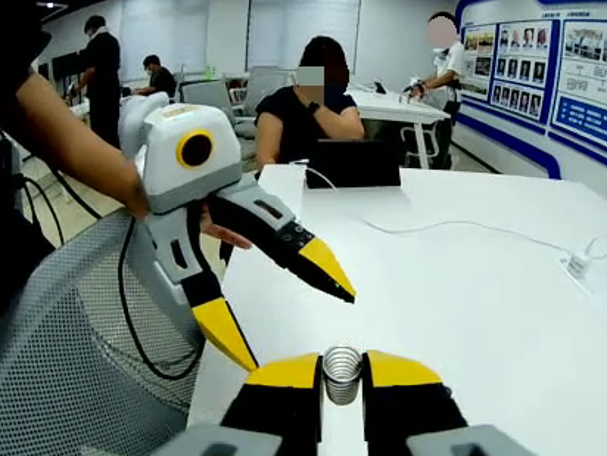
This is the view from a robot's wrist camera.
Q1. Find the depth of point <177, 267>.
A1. roughly 18.5 centimetres

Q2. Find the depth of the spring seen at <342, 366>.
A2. roughly 11.3 centimetres

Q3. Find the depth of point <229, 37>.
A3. roughly 395.2 centimetres

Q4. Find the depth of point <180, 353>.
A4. roughly 32.1 centimetres

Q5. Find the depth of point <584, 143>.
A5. roughly 166.3 centimetres

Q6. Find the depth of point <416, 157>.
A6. roughly 238.0 centimetres

